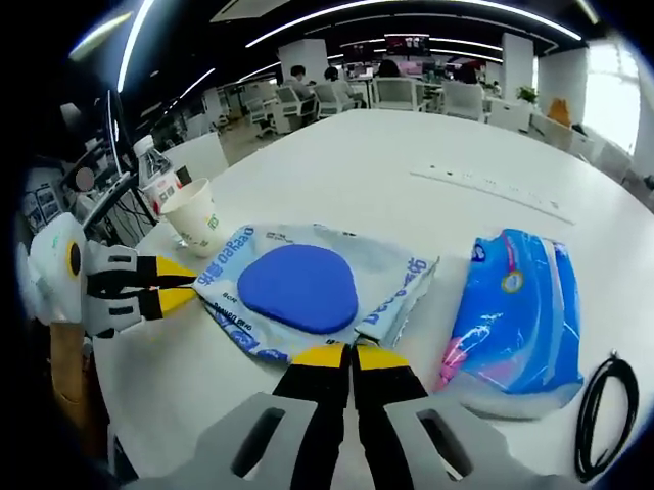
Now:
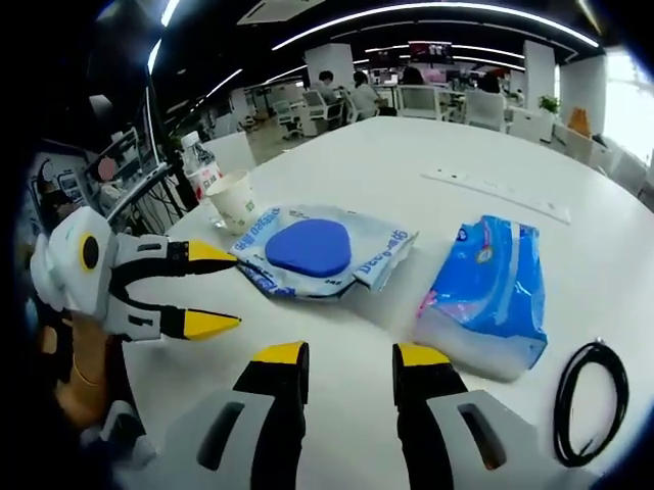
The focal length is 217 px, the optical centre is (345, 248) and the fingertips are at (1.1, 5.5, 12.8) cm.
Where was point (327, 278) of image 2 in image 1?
[327, 336]
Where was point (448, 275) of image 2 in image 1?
[470, 311]
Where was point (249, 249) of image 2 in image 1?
[217, 284]
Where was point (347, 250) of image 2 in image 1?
[352, 295]
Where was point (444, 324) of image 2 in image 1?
[480, 390]
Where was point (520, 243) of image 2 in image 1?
[559, 269]
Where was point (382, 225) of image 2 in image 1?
[392, 252]
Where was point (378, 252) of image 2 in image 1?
[391, 293]
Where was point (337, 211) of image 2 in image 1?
[330, 234]
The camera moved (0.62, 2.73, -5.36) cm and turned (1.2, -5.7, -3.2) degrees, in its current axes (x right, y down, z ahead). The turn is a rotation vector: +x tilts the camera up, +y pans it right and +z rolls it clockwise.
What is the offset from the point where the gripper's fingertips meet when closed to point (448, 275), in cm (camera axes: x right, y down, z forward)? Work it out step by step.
Same point in image 1: (470, 311)
Lens distortion: too large to triangulate
Depth by eye ≈ 16.1 cm
Right of the camera ≈ 8.3 cm
Down from the camera ≈ 2.2 cm
From the fingertips = (right, down, depth) − fingertips = (8.3, 2.2, 16.1) − (1.1, 5.5, 12.8) = (7.2, -3.3, 3.3) cm
Between the fingers? no
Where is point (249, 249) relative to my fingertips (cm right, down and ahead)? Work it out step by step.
Same point in image 1: (217, 284)
Lens distortion: too large to triangulate
Depth by eye ≈ 25.5 cm
Right of the camera ≈ -12.1 cm
Down from the camera ≈ 0.2 cm
From the fingertips = (right, down, depth) − fingertips = (-12.1, 0.2, 25.5) − (1.1, 5.5, 12.8) = (-13.2, -5.3, 12.7) cm
Between the fingers? no
